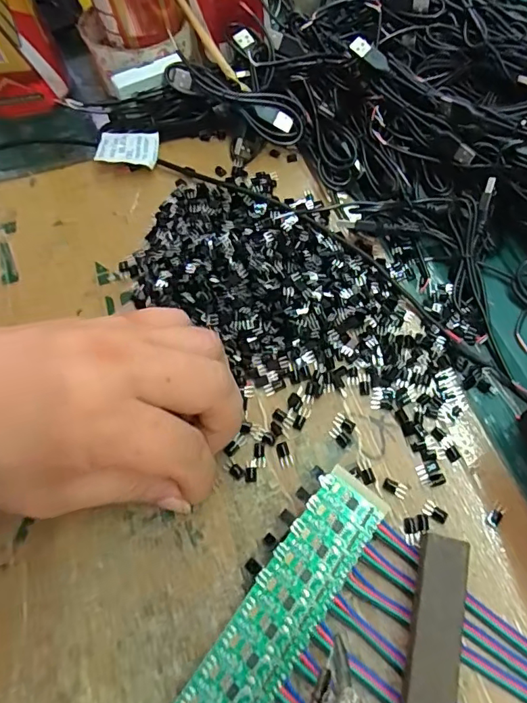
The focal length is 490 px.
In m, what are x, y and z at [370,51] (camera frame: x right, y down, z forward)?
(0.076, -0.216, 0.311)

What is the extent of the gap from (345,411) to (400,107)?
0.214 metres

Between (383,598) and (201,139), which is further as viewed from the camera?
(201,139)

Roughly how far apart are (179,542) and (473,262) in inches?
8.66

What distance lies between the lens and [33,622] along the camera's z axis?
0.260 metres

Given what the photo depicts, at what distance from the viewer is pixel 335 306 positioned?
289 mm

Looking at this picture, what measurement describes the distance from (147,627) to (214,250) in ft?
0.627

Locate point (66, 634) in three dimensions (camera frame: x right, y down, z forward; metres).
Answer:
(-0.079, 0.115, 0.256)

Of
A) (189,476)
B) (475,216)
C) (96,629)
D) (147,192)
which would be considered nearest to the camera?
(189,476)

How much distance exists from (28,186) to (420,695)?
0.372 metres

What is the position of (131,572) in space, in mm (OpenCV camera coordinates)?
(-55, 95, 261)

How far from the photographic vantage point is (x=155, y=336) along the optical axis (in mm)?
236

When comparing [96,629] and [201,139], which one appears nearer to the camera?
[96,629]

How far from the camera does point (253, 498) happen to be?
0.868ft

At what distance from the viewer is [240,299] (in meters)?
0.293

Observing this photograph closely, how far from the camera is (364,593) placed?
0.239 metres

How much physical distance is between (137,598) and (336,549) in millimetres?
91

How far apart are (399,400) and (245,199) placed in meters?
0.169

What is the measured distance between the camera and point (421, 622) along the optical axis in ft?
0.723

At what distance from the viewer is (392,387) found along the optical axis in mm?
271

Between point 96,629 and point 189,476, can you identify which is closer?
point 189,476

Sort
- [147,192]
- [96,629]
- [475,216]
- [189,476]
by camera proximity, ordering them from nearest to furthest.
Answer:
1. [189,476]
2. [96,629]
3. [475,216]
4. [147,192]

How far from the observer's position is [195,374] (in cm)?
22.7
